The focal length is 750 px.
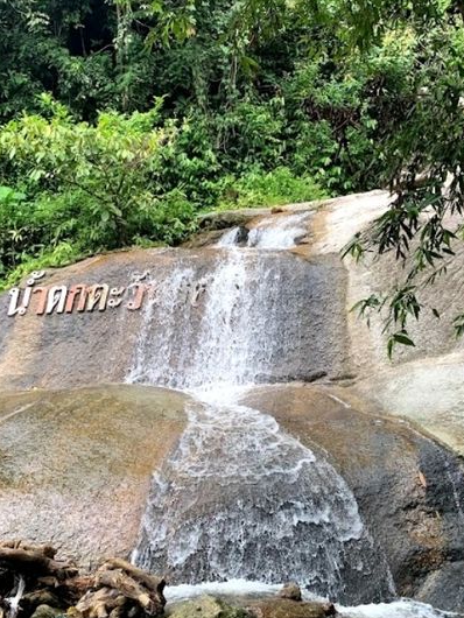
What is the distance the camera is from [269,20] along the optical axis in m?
4.70

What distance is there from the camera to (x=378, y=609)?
18.6ft

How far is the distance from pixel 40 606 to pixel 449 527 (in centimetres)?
360

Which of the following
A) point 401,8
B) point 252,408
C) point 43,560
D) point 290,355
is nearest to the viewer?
point 401,8

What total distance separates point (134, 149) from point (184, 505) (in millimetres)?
9368

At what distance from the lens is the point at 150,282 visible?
12.3 meters

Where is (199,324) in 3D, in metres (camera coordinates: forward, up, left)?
(11.51, -0.25, 0.49)

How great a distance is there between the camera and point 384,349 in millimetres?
10308

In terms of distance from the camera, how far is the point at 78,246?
15.4 metres

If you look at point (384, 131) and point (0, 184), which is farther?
point (0, 184)

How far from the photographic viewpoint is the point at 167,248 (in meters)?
13.5

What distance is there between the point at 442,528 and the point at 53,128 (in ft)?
34.8

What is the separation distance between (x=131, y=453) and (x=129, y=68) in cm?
1644

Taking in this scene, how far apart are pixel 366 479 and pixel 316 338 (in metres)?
4.12

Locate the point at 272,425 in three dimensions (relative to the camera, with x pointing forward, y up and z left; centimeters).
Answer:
(819, -129, -45)

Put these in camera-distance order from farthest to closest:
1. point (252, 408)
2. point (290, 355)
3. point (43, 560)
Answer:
1. point (290, 355)
2. point (252, 408)
3. point (43, 560)

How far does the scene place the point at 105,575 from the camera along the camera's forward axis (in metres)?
5.46

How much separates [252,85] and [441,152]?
19174 mm

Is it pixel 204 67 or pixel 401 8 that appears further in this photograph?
pixel 204 67

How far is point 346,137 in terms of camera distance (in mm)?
19542

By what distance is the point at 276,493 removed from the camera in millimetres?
6753

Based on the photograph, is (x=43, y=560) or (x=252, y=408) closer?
(x=43, y=560)

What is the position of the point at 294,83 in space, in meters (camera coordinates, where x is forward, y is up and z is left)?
(21.89, 6.38, -1.78)
